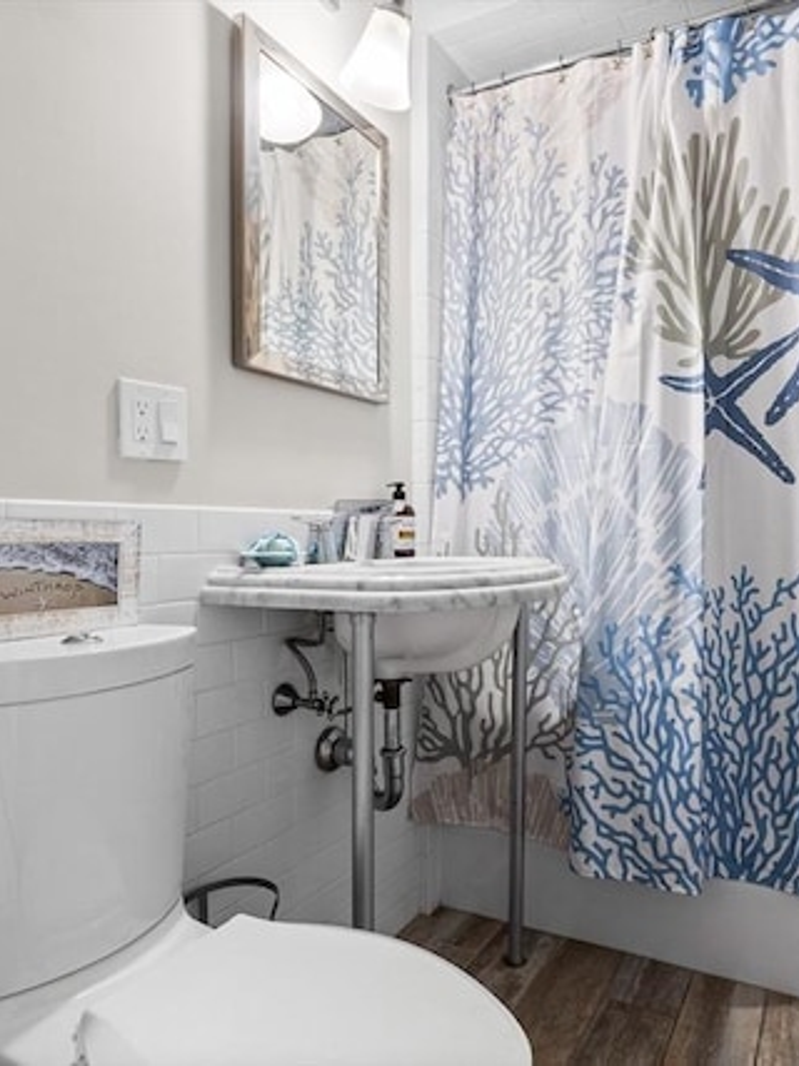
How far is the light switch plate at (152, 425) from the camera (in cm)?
119.0
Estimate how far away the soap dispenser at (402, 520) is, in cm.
165.0
